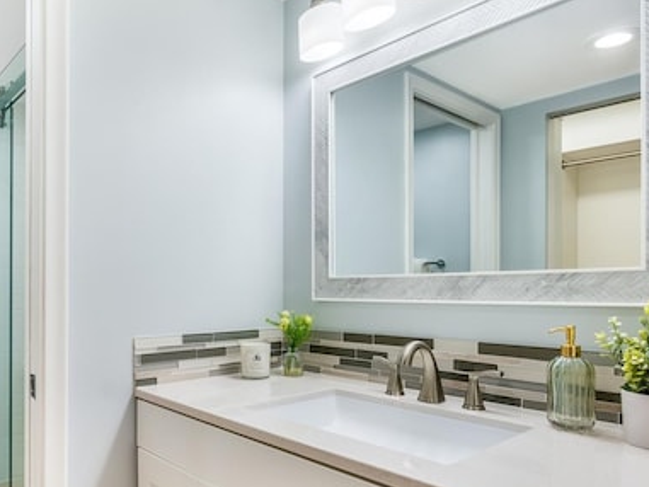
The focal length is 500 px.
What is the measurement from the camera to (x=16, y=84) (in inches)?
64.5

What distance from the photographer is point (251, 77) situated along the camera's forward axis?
5.59 ft

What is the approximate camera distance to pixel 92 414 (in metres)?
1.18

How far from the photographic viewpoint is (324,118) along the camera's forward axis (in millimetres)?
1685

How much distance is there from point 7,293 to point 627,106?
1.94m

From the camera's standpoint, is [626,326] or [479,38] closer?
[626,326]

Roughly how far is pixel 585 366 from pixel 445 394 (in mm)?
360

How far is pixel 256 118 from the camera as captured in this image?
5.61 ft

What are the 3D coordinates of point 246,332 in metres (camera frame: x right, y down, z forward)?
(-0.26, 0.29, 1.58)

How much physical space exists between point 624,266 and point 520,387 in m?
0.33

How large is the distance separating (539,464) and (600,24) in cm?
91

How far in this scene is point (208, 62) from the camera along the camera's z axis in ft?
5.16

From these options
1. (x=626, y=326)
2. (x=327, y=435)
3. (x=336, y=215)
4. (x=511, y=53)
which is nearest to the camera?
(x=327, y=435)

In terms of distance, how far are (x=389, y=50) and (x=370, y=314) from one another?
760 millimetres

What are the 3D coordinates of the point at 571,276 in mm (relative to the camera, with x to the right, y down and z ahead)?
(517, 79, 1179)

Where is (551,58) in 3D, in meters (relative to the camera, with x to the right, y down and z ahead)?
(0.49, -0.40, 1.26)

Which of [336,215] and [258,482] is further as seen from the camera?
[336,215]

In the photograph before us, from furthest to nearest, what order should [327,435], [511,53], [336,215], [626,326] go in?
[336,215] > [511,53] > [626,326] > [327,435]

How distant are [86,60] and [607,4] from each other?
1190 mm

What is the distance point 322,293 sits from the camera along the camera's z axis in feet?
5.34

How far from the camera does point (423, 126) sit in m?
1.47

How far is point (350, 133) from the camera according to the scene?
5.39 feet

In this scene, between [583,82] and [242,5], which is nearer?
[583,82]
